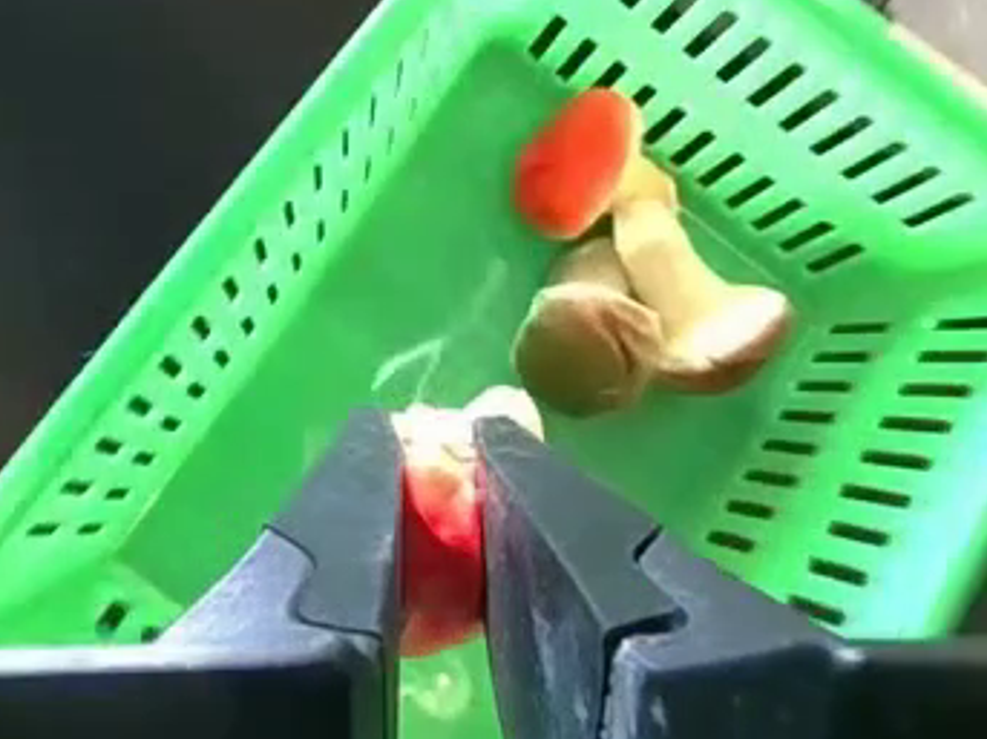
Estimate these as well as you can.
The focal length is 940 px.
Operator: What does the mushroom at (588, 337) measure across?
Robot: Roughly 2.6 centimetres.
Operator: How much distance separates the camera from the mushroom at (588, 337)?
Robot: Roughly 16.7 centimetres from the viewpoint.
